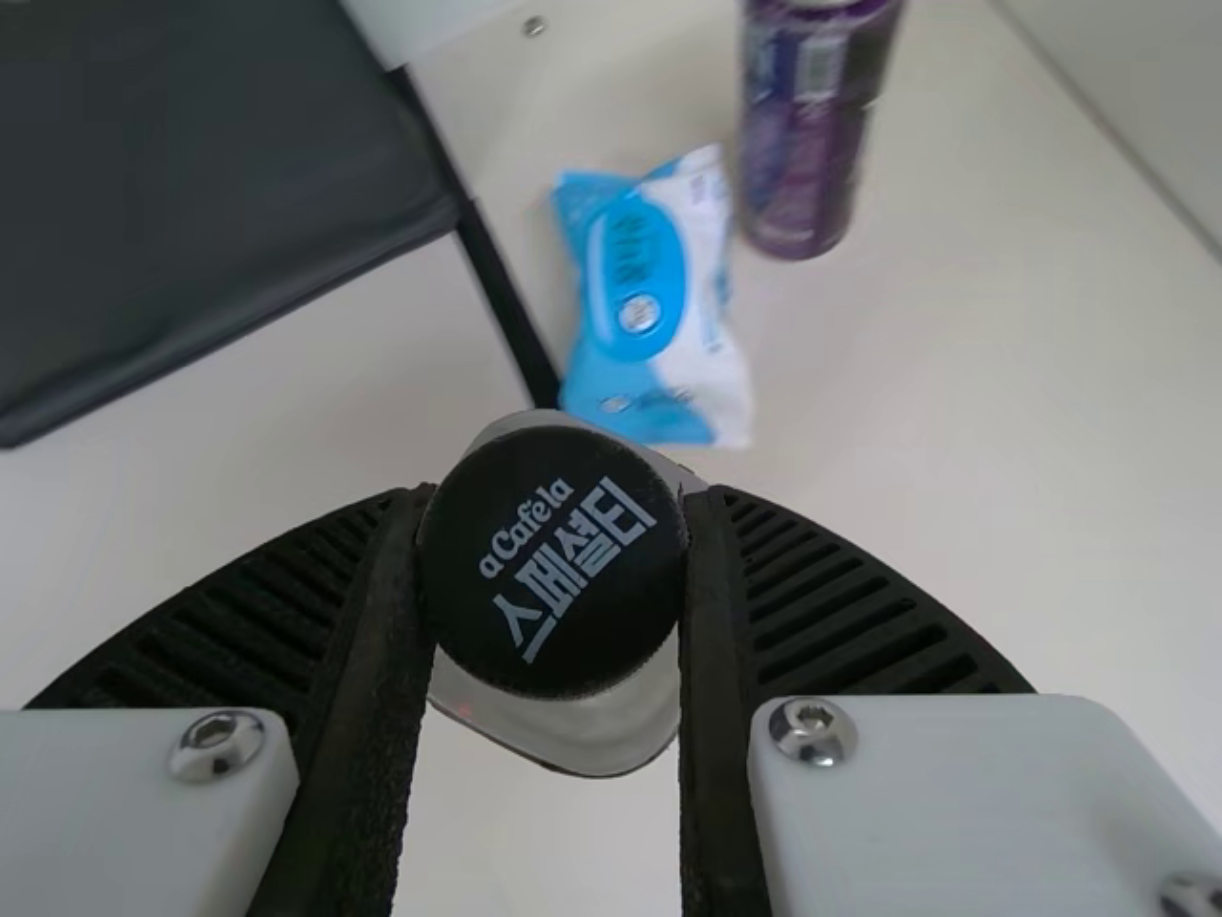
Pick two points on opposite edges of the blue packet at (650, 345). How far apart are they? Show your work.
Actual size ≈ 12.5 cm
Endpoints: (632, 177), (661, 443)
Apparent size = sqrt((661 - 632)^2 + (443 - 177)^2) = 268 px
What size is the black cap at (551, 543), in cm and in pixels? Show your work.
Actual size ≈ 3.6 cm
Endpoints: (551, 426), (551, 696)
Apparent size = 696 - 426 = 270 px
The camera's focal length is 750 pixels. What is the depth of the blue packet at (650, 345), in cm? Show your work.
Distance = focal length * actual size / apparent size = 750 * 12.5 / 268 = 35.0 cm
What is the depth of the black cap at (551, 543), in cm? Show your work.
Distance = focal length * actual size / apparent size = 750 * 3.6 / 270 = 10.0 cm
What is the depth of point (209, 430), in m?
0.402
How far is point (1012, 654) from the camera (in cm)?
31.1
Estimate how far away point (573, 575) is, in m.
0.101
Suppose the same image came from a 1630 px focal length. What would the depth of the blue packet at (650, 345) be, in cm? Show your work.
Distance = focal length * actual size / apparent size = 1630 * 12.5 / 268 = 76.0 cm
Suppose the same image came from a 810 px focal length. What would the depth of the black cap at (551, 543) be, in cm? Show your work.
Distance = focal length * actual size / apparent size = 810 * 3.6 / 270 = 10.8 cm
